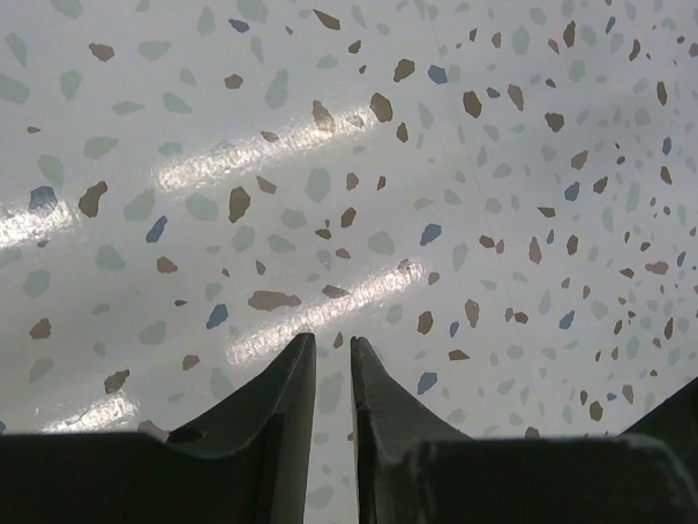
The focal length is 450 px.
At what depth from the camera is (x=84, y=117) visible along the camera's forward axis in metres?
0.229

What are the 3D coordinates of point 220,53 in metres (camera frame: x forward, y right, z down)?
(0.252, -0.071, -0.116)

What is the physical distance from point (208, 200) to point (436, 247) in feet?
0.497

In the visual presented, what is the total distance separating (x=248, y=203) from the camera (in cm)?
26.1

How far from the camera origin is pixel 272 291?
26.9cm

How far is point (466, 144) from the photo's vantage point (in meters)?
0.314

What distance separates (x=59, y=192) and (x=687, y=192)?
1.608ft

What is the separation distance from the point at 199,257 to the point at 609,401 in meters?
0.356

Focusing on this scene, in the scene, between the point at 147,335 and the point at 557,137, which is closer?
the point at 147,335

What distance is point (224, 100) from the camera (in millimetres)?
254

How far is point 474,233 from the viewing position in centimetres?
32.0

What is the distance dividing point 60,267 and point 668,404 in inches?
19.45

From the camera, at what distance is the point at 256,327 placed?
0.266 metres

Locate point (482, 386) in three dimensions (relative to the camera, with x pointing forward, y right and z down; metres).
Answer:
(0.329, 0.099, 0.092)

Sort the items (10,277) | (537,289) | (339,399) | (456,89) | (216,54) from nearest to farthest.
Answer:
(10,277) → (216,54) → (339,399) → (456,89) → (537,289)

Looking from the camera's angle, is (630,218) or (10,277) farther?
(630,218)

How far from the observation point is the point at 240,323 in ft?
0.861

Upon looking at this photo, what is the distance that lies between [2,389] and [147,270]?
0.288 feet

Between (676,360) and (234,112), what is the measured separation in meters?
0.439

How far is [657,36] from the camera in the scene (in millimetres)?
380

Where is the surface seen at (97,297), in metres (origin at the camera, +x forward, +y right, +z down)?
(0.235, -0.131, 0.018)

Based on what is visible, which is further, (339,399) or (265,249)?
(339,399)

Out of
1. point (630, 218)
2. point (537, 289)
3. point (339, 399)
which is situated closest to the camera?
point (339, 399)
